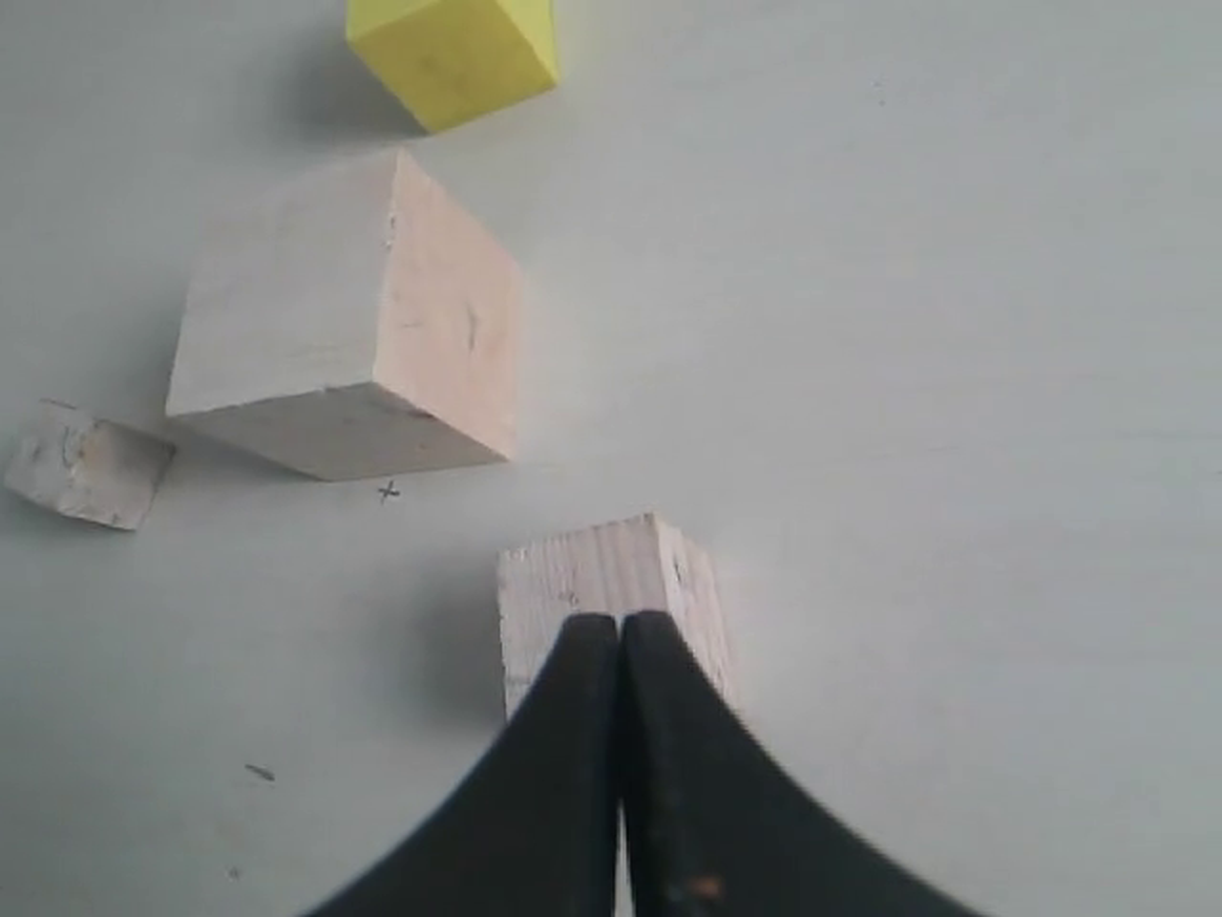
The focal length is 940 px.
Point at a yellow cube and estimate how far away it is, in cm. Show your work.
Location: (455, 58)
Edge pixels: (367, 65), (556, 65)
Size in the image = 556 - 367 = 189 px
Physical size ≈ 7.4 cm
Distance from the camera = focal length * physical size / size in the image = 940 * 7.4 / 189 = 36.8 cm
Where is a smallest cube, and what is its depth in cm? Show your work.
Location: (90, 469)
Edge pixels: (68, 517), (106, 421)
Size in the image = sqrt((106 - 68)^2 + (517 - 421)^2) = 103 px
Physical size ≈ 4.0 cm
Distance from the camera = focal length * physical size / size in the image = 940 * 4.0 / 103 = 36.5 cm
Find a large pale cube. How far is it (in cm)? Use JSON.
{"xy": [350, 335], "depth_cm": 27.3}
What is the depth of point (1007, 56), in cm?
31.0
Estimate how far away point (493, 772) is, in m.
0.081
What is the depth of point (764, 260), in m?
0.320
